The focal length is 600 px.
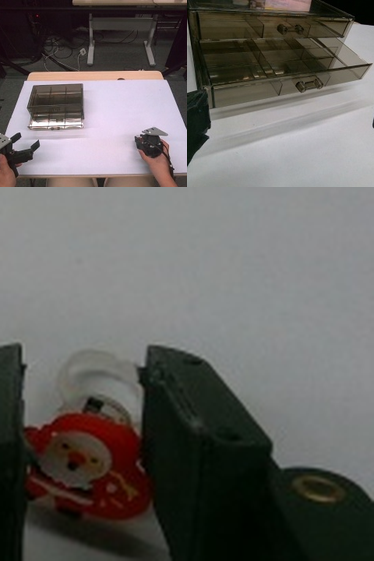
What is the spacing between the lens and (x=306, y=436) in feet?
0.422

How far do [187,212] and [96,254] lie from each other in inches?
1.05

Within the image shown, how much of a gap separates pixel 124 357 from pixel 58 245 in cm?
3.4

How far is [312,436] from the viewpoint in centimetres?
12.9

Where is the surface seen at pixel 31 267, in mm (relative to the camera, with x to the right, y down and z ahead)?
(-36, -25, 135)

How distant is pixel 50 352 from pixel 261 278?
53mm

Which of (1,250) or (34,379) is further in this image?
(1,250)

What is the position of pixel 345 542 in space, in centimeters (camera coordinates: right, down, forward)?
(1.5, 1.7, 6.5)

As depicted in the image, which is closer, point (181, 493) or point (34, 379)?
point (181, 493)

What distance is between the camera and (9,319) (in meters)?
0.127

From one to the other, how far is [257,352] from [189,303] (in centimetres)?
1.8

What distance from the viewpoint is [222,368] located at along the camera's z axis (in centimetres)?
13.2

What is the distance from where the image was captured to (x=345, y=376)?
13.8 cm

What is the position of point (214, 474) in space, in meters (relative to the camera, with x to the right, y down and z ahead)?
(0.003, 0.012, 0.074)

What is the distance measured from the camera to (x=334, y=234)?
0.158 metres

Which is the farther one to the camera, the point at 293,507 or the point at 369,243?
the point at 369,243

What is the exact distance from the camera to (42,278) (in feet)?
0.440

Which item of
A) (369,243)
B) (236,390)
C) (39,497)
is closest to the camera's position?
(39,497)

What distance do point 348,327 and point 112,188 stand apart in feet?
0.215

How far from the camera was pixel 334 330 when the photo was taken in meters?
0.144

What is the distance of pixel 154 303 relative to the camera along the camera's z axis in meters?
0.137

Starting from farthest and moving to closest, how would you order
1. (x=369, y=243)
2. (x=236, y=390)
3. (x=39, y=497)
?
(x=369, y=243), (x=236, y=390), (x=39, y=497)

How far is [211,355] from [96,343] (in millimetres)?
25
